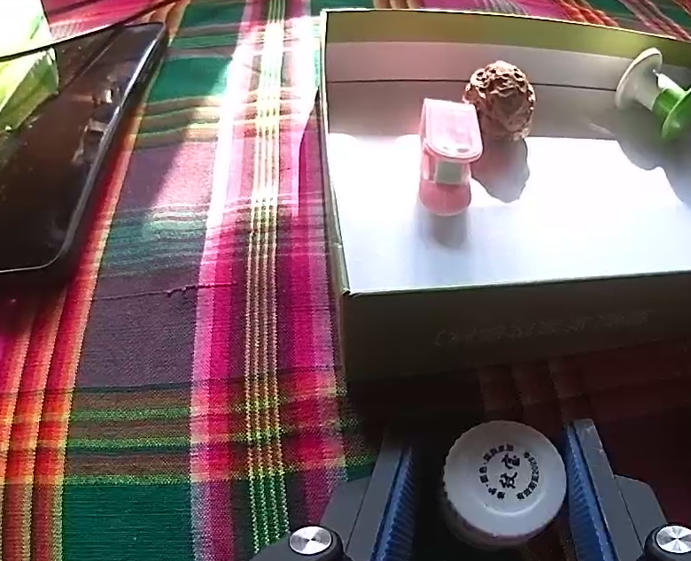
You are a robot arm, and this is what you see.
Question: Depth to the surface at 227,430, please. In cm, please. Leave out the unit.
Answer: 13.3

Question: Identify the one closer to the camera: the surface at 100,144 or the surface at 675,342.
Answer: surface at 675,342

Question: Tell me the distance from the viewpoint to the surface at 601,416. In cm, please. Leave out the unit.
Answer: 13.1

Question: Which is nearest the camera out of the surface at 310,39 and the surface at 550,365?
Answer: surface at 550,365

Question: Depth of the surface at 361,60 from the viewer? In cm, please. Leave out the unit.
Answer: 21.9

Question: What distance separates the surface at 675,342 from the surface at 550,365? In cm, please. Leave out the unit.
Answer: 4.4

